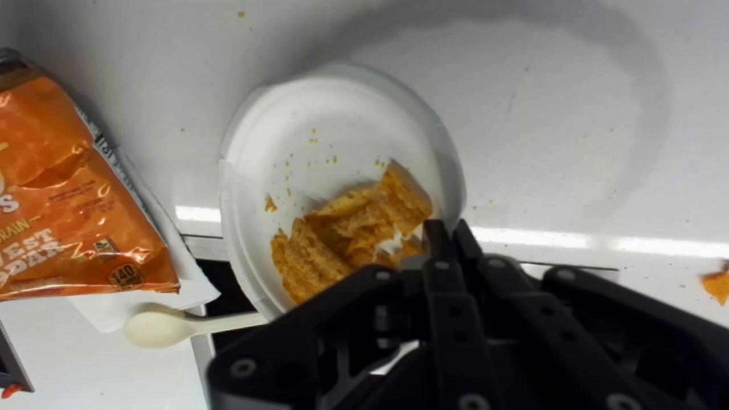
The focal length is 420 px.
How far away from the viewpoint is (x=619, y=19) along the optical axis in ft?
0.625

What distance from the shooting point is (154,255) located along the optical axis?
0.281 m

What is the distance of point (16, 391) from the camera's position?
0.399 metres

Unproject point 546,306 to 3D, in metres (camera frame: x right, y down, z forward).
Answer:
(0.043, 0.024, 0.100)

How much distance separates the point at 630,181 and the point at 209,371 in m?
0.222

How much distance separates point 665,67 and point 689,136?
0.124ft

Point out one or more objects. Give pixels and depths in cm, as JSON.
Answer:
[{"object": "shallow round white plate", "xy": [348, 123], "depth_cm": 17.9}, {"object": "cream-coloured spoon", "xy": [181, 328], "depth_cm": 31.7}, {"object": "white paper sheet", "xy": [193, 290], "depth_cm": 30.3}, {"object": "shiny orange snack bag", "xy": [79, 210], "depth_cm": 24.4}, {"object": "crunchy golden-orange chips", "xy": [353, 228], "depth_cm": 18.6}]

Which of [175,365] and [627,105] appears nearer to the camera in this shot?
[627,105]

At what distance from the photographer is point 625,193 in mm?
223

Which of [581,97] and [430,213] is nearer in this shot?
[430,213]

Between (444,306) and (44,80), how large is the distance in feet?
0.757

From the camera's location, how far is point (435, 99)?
0.219 m

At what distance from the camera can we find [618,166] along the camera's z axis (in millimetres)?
217

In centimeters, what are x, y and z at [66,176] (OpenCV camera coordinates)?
(-16.8, -1.6, 23.2)

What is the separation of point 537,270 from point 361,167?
0.136 metres

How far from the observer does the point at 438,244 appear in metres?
0.146

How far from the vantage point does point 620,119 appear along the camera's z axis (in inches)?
8.19

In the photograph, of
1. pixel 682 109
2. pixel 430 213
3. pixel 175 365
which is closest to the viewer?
pixel 430 213
